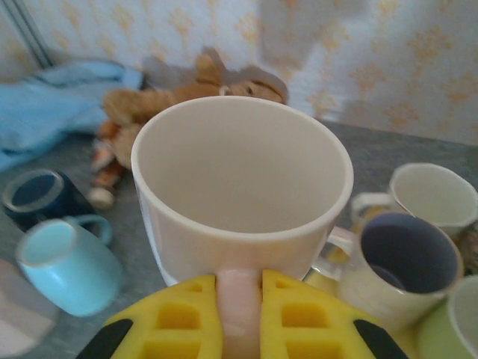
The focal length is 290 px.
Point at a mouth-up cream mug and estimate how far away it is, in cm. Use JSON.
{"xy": [239, 187], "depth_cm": 15.8}
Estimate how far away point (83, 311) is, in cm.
34.6
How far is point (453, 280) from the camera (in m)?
0.24
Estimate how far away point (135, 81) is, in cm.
65.2
